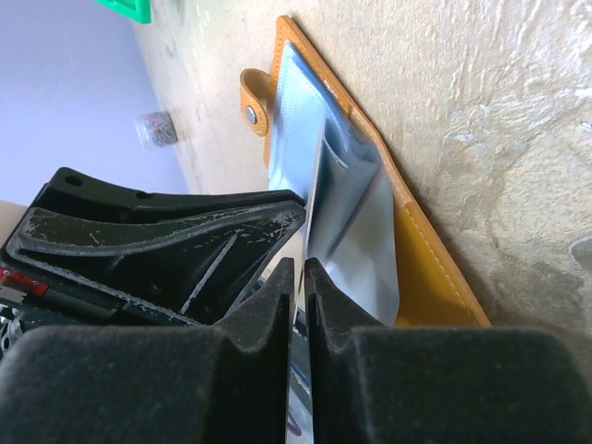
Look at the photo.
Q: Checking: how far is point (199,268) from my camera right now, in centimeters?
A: 18.1
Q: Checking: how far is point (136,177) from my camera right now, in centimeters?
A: 70.3
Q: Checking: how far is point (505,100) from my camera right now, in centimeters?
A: 8.4
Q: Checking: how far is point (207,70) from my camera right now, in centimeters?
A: 30.2
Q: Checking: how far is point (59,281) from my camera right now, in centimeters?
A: 14.9
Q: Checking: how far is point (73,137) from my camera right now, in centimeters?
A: 65.3
